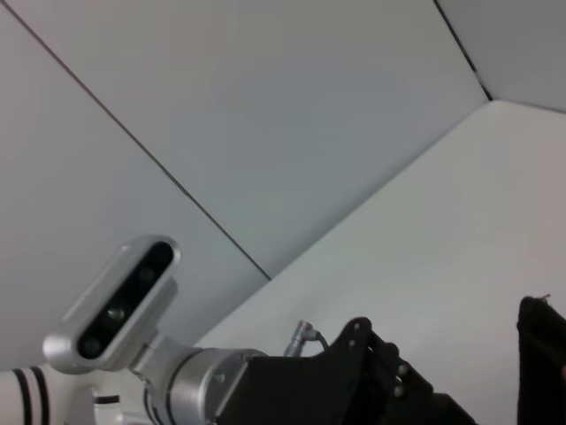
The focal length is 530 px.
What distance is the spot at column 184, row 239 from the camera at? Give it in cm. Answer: 71.8
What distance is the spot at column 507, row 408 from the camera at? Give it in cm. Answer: 40.7
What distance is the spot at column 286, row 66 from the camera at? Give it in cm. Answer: 66.5
